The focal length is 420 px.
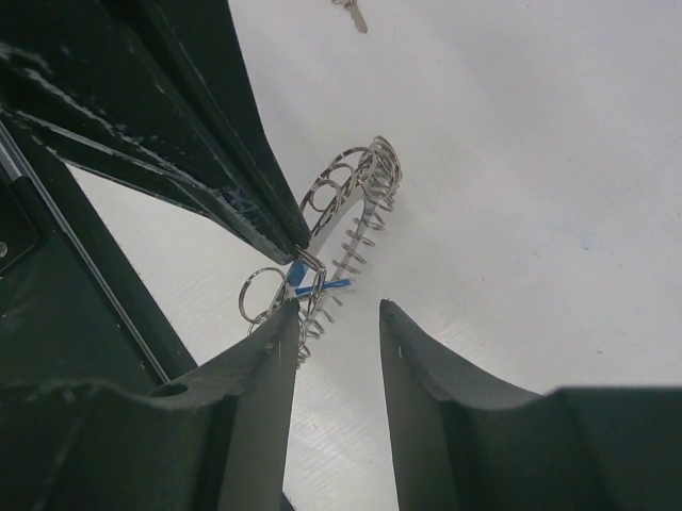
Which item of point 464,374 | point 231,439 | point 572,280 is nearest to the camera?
point 231,439

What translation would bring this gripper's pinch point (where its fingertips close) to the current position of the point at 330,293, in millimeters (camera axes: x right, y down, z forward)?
(-8, 8, 181)

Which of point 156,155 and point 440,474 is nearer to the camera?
point 440,474

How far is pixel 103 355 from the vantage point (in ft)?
1.134

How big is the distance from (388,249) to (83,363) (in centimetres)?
27.2

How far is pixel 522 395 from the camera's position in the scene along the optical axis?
0.236 ft

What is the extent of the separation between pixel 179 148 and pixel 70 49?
2.6 cm

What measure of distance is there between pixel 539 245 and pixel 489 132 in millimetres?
96

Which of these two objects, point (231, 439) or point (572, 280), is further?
point (572, 280)

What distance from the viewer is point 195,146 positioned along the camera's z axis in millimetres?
93

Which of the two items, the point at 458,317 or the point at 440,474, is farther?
the point at 458,317

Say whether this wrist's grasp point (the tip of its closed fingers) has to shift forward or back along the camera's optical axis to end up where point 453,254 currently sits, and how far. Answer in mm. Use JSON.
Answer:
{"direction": "forward", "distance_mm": 173}

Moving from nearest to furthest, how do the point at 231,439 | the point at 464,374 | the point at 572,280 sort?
the point at 231,439 → the point at 464,374 → the point at 572,280

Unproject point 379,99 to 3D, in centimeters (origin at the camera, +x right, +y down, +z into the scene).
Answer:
(3.1, -13.1, 33.7)

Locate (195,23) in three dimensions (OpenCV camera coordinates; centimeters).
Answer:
(-3.0, -4.8, 8.3)

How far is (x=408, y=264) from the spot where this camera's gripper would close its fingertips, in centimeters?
18.5

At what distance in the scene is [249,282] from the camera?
1.112ft

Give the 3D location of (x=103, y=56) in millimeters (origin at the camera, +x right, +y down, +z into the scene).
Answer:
(-43, -36, 73)

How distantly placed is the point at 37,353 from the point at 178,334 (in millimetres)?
126

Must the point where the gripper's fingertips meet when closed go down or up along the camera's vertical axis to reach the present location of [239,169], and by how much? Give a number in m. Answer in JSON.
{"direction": "up", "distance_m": 0.041}

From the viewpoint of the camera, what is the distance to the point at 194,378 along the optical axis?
0.081 m

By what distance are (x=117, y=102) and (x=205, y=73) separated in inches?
0.76

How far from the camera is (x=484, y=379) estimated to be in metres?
0.080

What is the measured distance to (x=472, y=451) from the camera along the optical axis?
52mm

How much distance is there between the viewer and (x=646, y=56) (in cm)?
31.5

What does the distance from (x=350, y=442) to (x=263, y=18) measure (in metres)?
0.358

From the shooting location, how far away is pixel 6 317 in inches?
14.04
